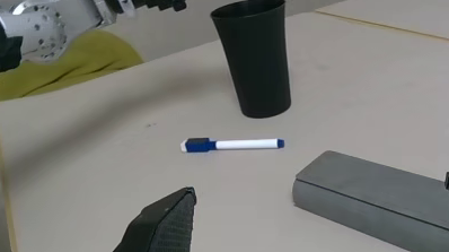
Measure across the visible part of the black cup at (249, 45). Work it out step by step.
Physical size ~ 13.4 cm
Opposite edges: (247, 0), (254, 116)
Size in the image = sqrt((254 - 247)**2 + (116 - 0)**2) = 116 px
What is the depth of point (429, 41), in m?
0.651
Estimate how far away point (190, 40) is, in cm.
125.6
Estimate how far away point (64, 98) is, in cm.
67.0
